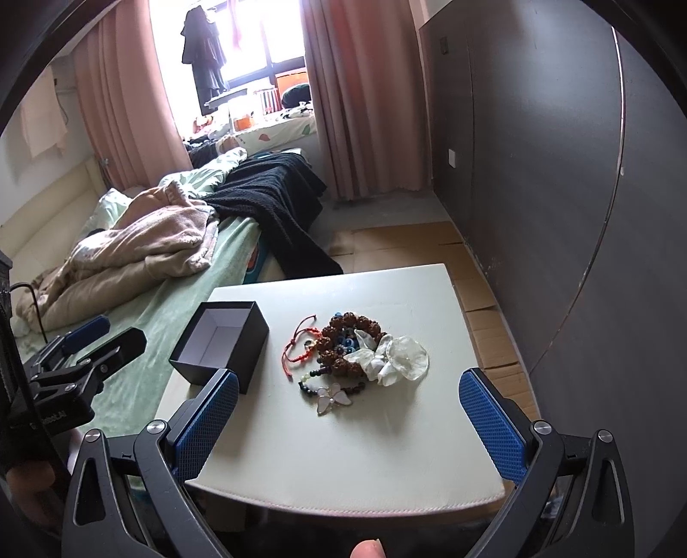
### From this vantage point, how far off is the jewelry at [344, 351]? It may not be in the frame, in which case answer N/A.
Somewhere near 30.2cm.

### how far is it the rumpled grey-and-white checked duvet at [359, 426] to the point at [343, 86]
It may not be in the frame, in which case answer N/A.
N/A

### Straight-line distance, the point at [359, 124] to the point at [355, 292]?
I get 134.6cm.

